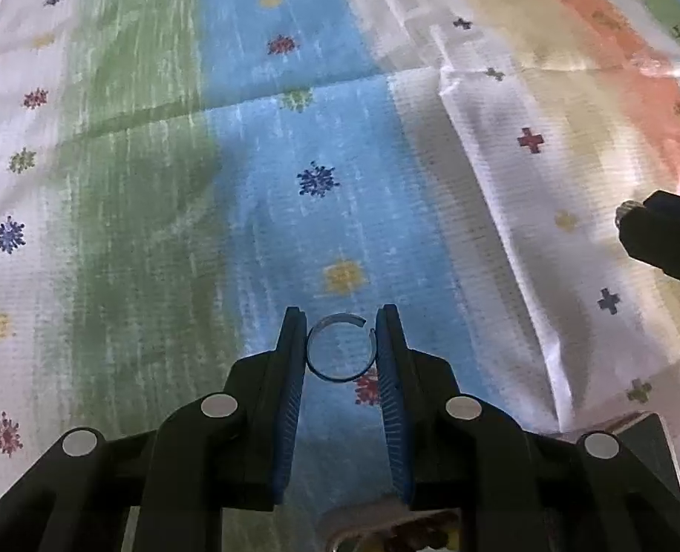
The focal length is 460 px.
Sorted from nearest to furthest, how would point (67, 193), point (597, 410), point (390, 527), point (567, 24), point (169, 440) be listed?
1. point (169, 440)
2. point (390, 527)
3. point (597, 410)
4. point (67, 193)
5. point (567, 24)

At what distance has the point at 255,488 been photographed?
6.7 cm

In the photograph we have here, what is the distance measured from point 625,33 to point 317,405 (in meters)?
0.43

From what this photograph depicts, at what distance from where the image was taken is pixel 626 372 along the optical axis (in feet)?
0.70

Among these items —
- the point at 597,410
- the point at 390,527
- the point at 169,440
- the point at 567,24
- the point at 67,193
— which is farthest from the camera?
the point at 567,24

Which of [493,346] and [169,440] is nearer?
[169,440]

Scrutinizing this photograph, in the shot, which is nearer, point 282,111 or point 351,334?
point 351,334

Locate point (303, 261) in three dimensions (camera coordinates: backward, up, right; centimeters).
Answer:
(-23.2, 0.7, -1.9)

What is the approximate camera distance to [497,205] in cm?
24.7

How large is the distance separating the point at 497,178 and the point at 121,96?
245 mm

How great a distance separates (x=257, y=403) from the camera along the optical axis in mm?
85

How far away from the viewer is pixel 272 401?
86mm

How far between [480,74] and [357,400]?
8.92 inches

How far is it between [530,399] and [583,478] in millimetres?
164

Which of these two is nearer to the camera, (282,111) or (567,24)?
(282,111)

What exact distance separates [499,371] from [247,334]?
0.410 feet

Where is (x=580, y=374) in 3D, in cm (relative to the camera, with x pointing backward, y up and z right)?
(-21.6, -5.6, 12.7)

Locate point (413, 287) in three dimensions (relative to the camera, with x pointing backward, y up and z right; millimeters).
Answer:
(-229, -6, 37)

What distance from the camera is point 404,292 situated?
0.749 feet

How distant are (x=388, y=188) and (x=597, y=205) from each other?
0.14m

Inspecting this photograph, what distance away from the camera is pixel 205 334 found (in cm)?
21.1

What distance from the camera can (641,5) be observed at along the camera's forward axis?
37.1cm

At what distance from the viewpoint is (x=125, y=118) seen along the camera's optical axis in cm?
25.3
